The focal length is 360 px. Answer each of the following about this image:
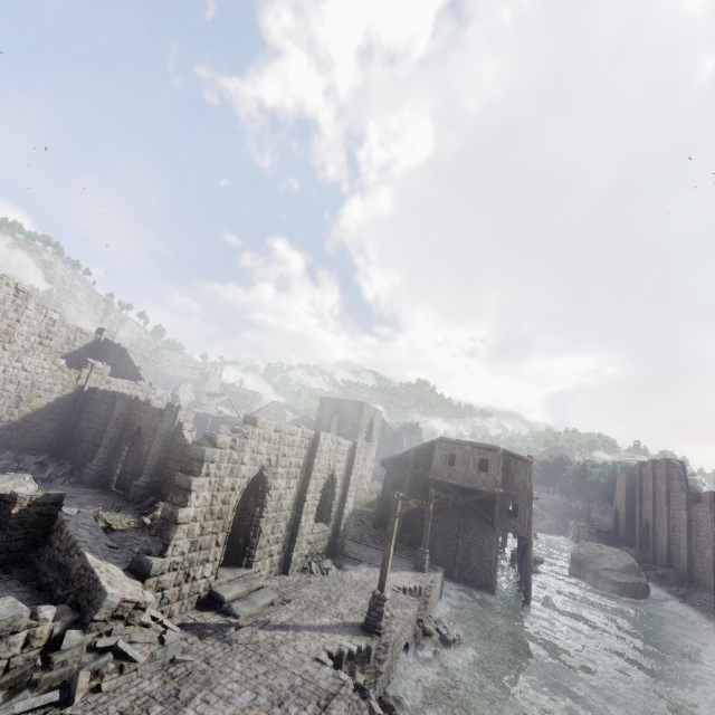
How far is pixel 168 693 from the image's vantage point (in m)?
8.10

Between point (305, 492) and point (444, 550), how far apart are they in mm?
15301

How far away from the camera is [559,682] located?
1641 cm

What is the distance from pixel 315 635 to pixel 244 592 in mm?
3047

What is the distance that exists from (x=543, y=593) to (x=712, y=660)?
32.7 feet

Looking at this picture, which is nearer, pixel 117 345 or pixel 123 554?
pixel 123 554

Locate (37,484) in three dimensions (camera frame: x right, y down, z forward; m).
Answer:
(-17.57, 6.96, 19.62)

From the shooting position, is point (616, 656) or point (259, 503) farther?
point (616, 656)

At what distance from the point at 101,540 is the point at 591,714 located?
19938 millimetres

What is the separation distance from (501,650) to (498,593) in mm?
10186

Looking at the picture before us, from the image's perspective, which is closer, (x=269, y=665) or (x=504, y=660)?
(x=269, y=665)

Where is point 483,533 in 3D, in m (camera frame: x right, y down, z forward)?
(9.28, 13.00, 26.41)

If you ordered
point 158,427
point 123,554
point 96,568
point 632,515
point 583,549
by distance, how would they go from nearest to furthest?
point 96,568
point 123,554
point 158,427
point 583,549
point 632,515

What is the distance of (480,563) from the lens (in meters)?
25.8

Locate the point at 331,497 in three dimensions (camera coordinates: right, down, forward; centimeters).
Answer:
(-154, 821, 2092)

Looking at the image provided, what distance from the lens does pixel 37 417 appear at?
24.1 metres

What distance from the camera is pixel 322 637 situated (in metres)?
11.9

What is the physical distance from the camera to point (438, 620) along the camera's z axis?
61.1ft

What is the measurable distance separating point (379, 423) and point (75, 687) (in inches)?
1528

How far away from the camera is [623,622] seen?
2691cm

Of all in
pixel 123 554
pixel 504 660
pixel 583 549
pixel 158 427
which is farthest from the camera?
pixel 583 549

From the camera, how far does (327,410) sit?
42.7 m

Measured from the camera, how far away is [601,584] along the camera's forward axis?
117 feet
